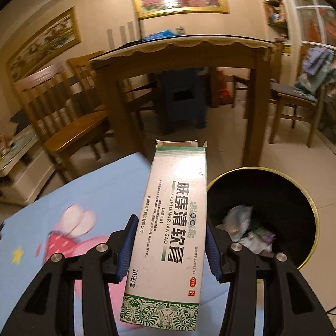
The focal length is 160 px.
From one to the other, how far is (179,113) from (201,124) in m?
0.244

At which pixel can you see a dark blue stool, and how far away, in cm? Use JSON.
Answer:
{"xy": [182, 101], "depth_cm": 124.7}

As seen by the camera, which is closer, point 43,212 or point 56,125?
point 43,212

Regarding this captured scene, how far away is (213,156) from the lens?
3.536ft

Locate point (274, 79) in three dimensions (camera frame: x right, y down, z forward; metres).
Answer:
(1.125, -0.972, 1.214)

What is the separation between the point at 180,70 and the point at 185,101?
281mm

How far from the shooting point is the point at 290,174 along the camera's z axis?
812mm

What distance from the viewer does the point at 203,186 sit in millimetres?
120

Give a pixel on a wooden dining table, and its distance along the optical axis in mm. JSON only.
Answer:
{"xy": [182, 54], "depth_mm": 527}

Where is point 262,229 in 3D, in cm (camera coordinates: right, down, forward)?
(26.0, 16.6, 35.6)

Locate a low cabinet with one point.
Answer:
[12,170]

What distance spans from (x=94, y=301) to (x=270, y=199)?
405 mm

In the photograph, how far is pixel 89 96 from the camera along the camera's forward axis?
3.420 ft

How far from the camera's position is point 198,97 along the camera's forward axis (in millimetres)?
1239

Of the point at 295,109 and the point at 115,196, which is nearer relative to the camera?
the point at 115,196

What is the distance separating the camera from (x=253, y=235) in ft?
1.120

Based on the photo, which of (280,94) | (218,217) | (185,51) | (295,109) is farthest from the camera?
(295,109)

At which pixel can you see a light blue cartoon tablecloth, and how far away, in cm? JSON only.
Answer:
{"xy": [69, 207], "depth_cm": 26.7}

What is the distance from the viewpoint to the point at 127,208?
25.2 centimetres

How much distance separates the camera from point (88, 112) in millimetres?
1075

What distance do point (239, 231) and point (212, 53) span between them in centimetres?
65.6
